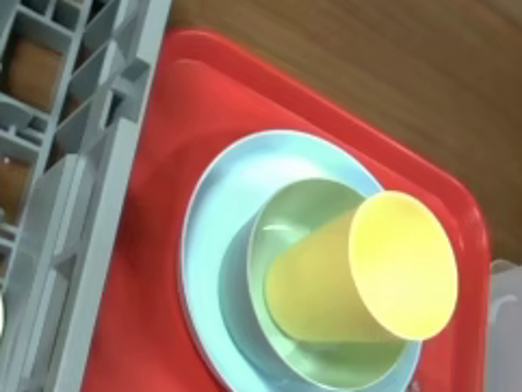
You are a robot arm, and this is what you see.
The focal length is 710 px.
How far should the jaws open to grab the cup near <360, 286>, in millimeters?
68mm
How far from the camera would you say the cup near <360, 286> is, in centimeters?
33.5cm
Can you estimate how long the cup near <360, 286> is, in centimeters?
9.9cm
